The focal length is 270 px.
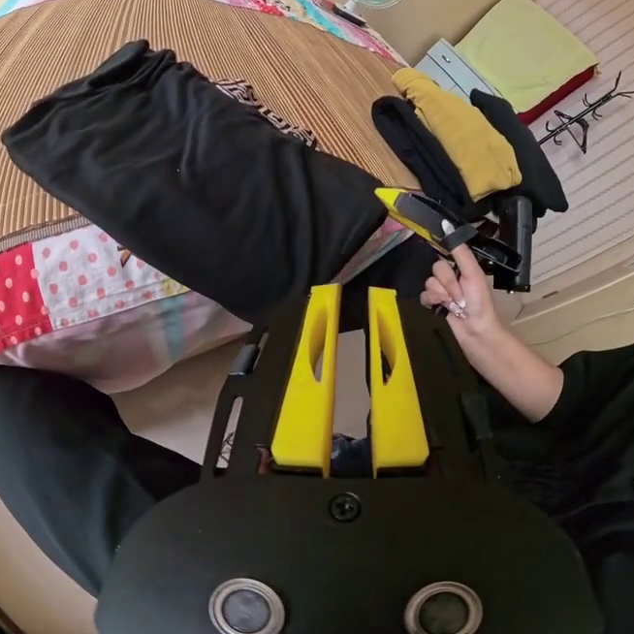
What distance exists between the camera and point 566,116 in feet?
3.865

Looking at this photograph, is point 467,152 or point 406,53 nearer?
point 467,152

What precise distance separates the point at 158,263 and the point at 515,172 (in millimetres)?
688

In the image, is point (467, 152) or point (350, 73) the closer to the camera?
point (467, 152)

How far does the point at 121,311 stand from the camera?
263 mm

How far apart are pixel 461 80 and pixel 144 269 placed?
2.574m

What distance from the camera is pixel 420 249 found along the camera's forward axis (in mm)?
461

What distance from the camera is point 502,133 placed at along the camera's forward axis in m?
0.514

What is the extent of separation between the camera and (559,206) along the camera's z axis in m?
0.504

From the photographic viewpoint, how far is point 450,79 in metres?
1.529

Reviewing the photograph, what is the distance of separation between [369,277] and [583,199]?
2476 mm

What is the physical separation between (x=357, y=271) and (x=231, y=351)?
517 mm

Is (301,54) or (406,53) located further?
(406,53)

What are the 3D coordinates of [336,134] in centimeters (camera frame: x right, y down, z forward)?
(2.8, -34.6, 44.9)

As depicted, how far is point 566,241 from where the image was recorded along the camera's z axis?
1718 mm

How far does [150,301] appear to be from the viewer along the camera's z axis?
282 millimetres

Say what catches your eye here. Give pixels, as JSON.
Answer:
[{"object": "patchwork quilt", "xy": [34, 295]}, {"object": "black long sleeve", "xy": [179, 159]}]

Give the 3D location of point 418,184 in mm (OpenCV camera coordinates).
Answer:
(211, -282, 512)
